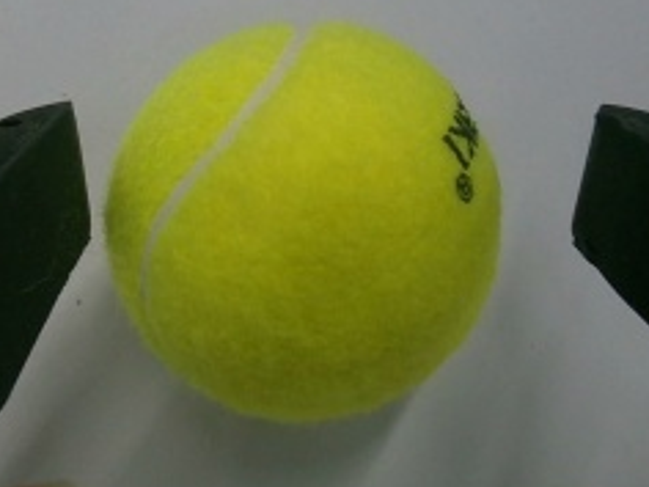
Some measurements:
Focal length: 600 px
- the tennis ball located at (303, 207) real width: 0.059 m
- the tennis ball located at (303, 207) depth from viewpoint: 0.075 m
